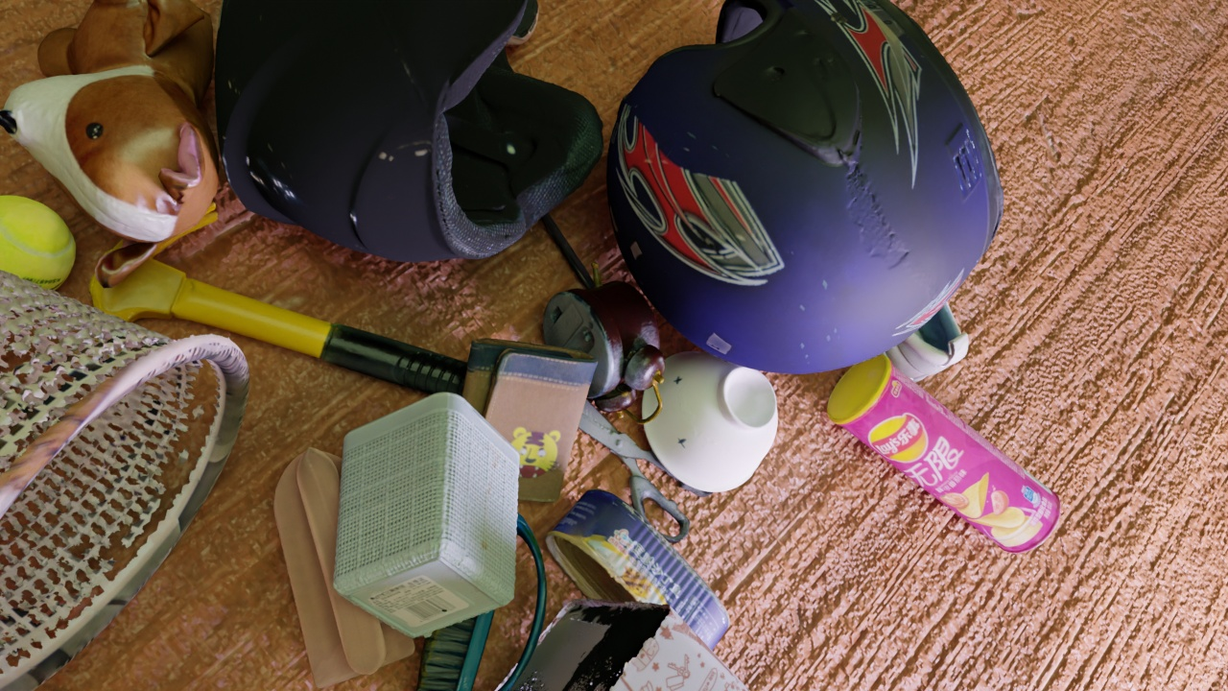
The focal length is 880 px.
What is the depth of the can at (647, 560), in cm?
63.4
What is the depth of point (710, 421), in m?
0.655
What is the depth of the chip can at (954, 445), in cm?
76.6
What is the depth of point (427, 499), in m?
0.495
